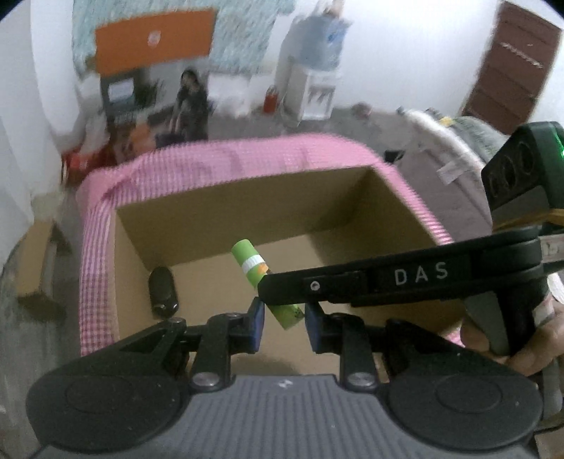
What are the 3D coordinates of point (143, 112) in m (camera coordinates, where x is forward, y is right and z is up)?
(0.859, -0.564, 0.515)

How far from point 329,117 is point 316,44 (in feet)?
1.850

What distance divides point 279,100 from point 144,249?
1730mm

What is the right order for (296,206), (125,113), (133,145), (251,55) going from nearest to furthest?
(296,206) → (125,113) → (133,145) → (251,55)

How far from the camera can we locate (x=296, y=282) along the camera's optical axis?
0.388 ft

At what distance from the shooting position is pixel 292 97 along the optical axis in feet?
5.315

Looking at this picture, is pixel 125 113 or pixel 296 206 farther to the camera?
pixel 125 113

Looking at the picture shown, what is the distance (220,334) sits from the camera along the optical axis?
0.088 m

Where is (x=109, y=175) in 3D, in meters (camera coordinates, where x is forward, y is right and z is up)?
(0.361, -0.294, 0.110)

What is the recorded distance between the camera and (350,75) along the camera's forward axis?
1.693m

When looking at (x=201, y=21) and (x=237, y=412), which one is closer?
(x=237, y=412)

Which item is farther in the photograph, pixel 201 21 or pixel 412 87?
pixel 412 87

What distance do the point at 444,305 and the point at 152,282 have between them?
0.323 metres

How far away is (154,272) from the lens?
286 mm

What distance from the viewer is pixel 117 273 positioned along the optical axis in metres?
0.181

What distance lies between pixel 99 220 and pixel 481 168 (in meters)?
0.821

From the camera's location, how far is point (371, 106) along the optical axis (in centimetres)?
197.7

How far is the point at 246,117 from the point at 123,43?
1.014 metres

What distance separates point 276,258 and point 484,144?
0.805 m

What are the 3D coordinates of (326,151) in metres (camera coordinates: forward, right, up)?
(0.514, 0.088, 0.182)

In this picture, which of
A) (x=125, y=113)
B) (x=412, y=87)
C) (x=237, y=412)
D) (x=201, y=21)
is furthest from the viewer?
(x=412, y=87)

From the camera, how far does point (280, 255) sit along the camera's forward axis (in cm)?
34.7

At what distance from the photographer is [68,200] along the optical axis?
3.024 ft
